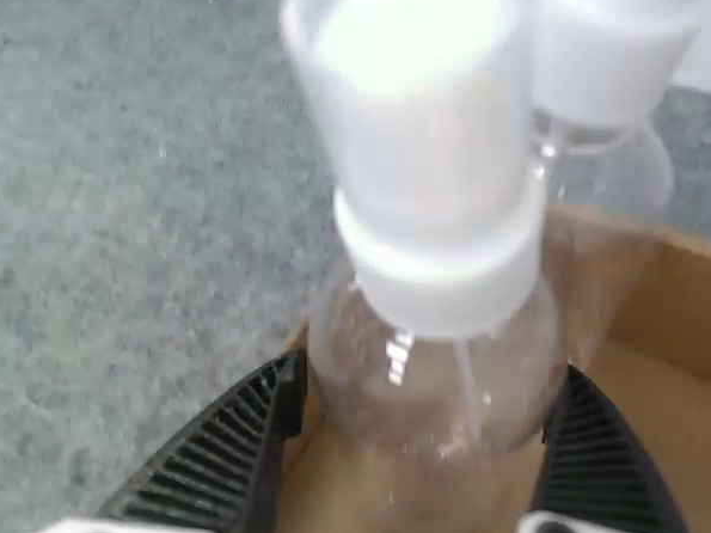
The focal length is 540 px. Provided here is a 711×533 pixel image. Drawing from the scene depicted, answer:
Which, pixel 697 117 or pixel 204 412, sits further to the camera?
pixel 697 117

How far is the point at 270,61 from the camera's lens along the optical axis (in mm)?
299

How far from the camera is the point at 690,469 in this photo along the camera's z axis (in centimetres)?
15.5

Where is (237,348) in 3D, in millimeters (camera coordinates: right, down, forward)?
(-42, 29, 195)

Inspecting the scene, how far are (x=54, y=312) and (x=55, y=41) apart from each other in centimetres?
20.5

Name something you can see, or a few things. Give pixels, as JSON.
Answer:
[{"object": "clear bottle", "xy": [442, 380]}]

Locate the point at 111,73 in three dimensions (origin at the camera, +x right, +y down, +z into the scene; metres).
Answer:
(-0.136, -0.108, 0.304)

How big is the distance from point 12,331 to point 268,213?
10.6 cm

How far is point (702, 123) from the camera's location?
246 mm

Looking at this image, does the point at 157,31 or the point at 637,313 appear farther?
the point at 157,31

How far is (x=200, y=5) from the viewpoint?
0.34m

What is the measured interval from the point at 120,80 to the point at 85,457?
0.686ft

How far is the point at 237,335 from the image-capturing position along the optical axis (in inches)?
7.78

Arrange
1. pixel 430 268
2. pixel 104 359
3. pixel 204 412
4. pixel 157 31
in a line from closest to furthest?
pixel 430 268 < pixel 204 412 < pixel 104 359 < pixel 157 31

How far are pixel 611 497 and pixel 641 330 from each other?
0.10 meters

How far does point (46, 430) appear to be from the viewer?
0.18m

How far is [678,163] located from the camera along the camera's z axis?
0.23 metres

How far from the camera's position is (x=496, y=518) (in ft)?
0.50
